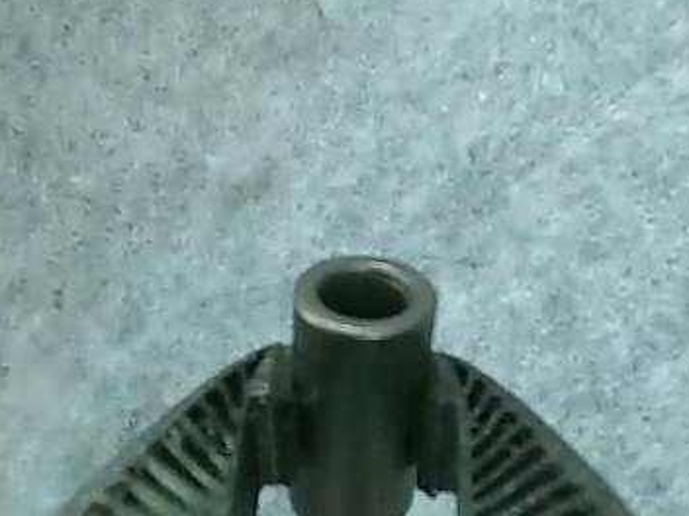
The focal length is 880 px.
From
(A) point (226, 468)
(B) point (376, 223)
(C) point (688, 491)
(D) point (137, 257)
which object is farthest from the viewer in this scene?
(D) point (137, 257)

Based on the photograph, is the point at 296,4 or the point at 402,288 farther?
the point at 296,4

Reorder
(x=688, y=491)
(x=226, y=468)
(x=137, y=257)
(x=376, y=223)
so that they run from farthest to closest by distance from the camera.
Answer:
(x=137, y=257) → (x=376, y=223) → (x=688, y=491) → (x=226, y=468)

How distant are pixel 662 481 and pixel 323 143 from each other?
95 millimetres

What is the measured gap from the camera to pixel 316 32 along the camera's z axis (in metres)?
0.196

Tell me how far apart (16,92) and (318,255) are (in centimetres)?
10.0

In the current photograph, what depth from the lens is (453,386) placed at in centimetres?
11.7

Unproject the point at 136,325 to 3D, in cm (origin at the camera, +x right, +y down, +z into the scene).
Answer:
(-4.7, 1.5, 20.4)

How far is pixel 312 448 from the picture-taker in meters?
0.119

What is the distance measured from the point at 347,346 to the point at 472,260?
0.069 m

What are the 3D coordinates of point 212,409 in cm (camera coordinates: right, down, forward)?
(-1.6, 1.9, 11.1)

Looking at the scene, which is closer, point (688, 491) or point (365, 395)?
point (365, 395)

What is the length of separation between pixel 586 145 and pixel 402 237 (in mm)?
41

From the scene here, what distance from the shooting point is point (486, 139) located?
174mm

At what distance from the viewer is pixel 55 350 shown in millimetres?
212

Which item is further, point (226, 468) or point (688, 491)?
point (688, 491)

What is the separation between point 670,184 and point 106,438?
131 millimetres

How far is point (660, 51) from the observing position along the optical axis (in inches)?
6.37

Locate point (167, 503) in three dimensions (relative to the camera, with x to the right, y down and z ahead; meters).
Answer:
(-0.018, 0.025, 0.095)

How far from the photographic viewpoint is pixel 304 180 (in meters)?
0.191

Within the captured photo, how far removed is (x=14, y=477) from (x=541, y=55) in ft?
0.495

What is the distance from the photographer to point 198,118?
206 mm

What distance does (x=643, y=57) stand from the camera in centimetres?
16.3
